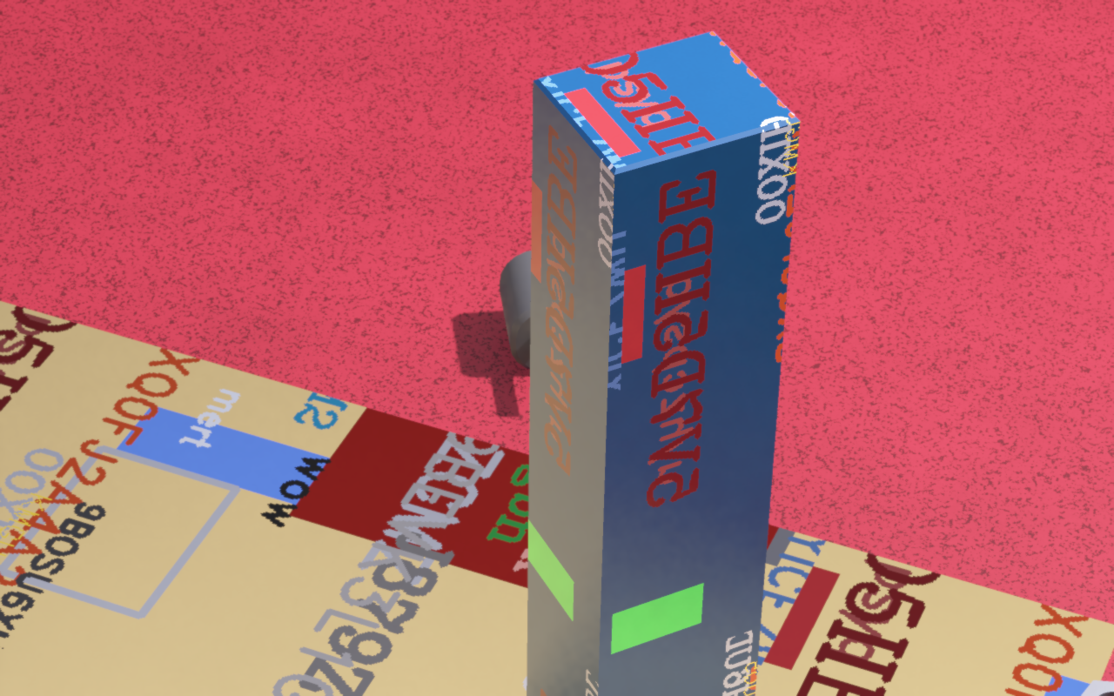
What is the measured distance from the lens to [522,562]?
2.625 ft

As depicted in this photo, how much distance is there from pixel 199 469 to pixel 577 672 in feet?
0.57

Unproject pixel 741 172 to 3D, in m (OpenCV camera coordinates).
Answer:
(0.037, -0.035, 0.608)

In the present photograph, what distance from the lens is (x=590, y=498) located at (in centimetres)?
65.3

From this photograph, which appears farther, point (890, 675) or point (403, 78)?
point (403, 78)

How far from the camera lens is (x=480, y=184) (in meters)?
0.93

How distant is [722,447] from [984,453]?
0.20 metres

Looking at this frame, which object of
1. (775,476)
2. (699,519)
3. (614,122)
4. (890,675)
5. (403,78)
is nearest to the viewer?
(614,122)

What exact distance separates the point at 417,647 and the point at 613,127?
21.5 cm

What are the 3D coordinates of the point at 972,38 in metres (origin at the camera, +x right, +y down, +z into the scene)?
(0.137, -0.102, 0.996)

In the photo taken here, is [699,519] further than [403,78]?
No

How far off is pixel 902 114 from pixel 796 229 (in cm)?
7.1

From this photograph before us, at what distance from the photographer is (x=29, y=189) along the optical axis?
92.5 cm

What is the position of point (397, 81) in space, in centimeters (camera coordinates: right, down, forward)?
(-5.1, -8.6, 97.3)

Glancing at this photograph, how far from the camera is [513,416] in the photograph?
84.6 centimetres

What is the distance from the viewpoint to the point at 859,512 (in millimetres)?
818

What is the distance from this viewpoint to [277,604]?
787 mm

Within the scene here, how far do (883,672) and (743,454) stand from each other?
5.26 inches

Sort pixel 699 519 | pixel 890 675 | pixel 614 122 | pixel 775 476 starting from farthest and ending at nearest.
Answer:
pixel 775 476, pixel 890 675, pixel 699 519, pixel 614 122

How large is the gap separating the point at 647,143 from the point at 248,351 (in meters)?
0.29

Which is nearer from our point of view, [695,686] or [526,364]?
[695,686]

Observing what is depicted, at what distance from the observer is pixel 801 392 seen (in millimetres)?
856

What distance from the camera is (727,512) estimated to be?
66.8 centimetres
